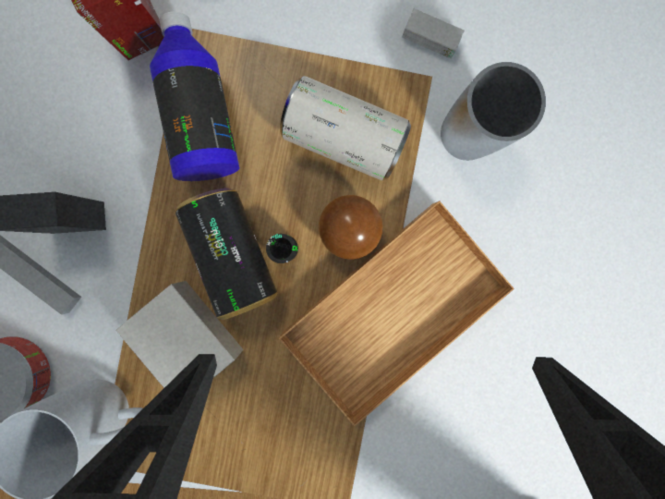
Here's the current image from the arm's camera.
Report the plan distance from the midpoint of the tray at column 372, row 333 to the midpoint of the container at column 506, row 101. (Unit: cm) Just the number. 21.7
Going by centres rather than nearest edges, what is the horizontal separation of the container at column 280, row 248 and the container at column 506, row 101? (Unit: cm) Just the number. 24.5
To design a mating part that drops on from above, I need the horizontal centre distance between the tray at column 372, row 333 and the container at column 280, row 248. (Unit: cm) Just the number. 14.0
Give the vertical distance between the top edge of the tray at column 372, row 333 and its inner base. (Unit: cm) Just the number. 2.7
